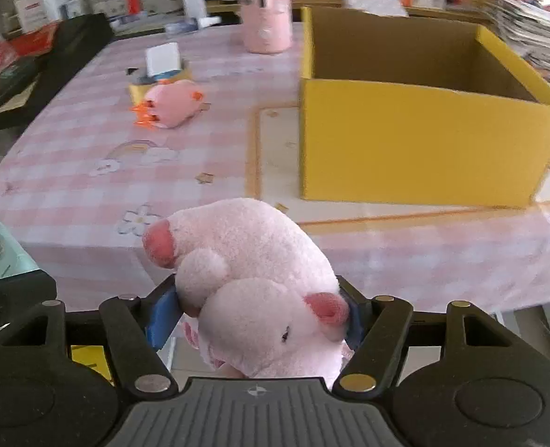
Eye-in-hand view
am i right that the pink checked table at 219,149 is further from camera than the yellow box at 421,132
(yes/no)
yes
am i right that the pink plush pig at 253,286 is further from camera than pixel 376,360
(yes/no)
yes
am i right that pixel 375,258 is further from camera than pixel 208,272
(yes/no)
yes
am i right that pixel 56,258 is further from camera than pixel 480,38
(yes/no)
no
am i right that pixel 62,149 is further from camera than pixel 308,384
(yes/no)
yes
